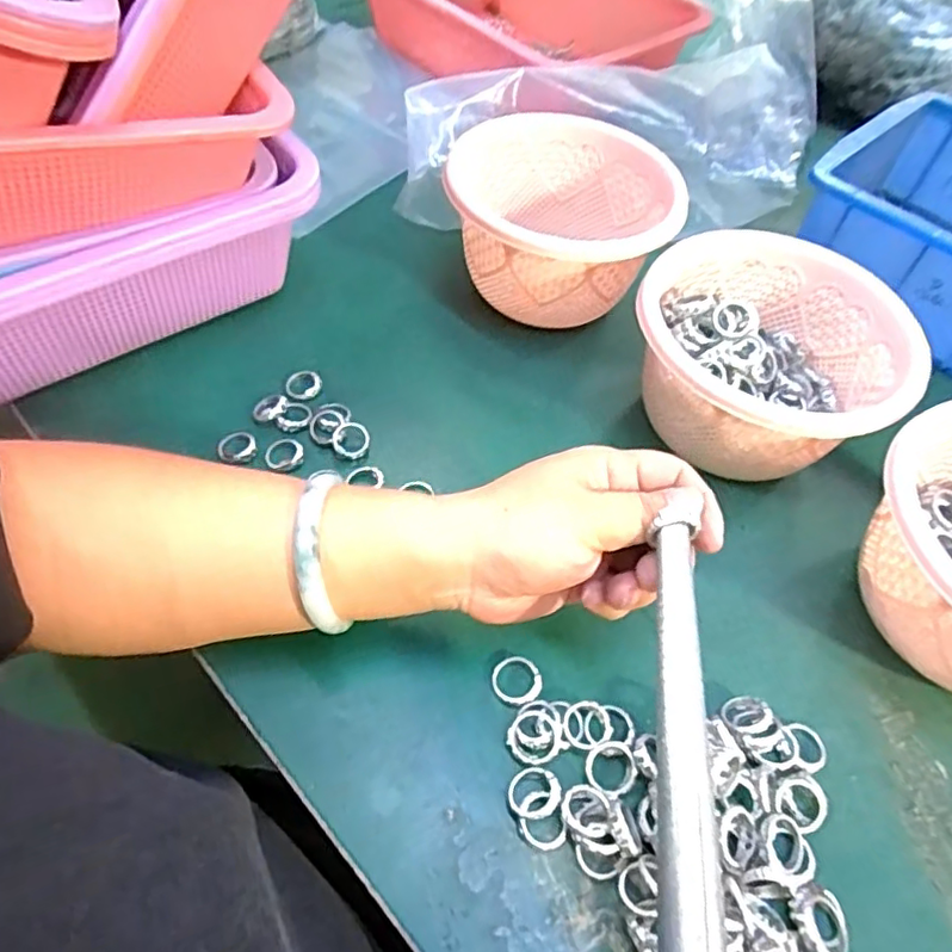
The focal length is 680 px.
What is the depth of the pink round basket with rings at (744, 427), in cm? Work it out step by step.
Edges: (643, 355), (931, 355)
Physical span ≈ 16.9 cm
Span in the image = 931 - 643 = 288 px
Depth = focal length × physical span / span in the image = 680 × 16.9 / 288 = 39.9 cm
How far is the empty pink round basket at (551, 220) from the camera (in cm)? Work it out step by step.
Edges: (447, 195), (689, 195)
Physical span ≈ 16.3 cm
Span in the image = 689 - 447 = 242 px
Depth = focal length × physical span / span in the image = 680 × 16.3 / 242 = 45.8 cm
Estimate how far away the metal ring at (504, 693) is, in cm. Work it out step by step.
Edges: (490, 681), (542, 681)
Physical span ≈ 2.5 cm
Span in the image = 542 - 490 = 52 px
Depth = focal length × physical span / span in the image = 680 × 2.5 / 52 = 32.7 cm
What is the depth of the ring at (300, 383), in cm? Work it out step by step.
Edges: (284, 385), (322, 385)
Physical span ≈ 2.3 cm
Span in the image = 322 - 284 = 38 px
Depth = focal length × physical span / span in the image = 680 × 2.3 / 38 = 41.2 cm
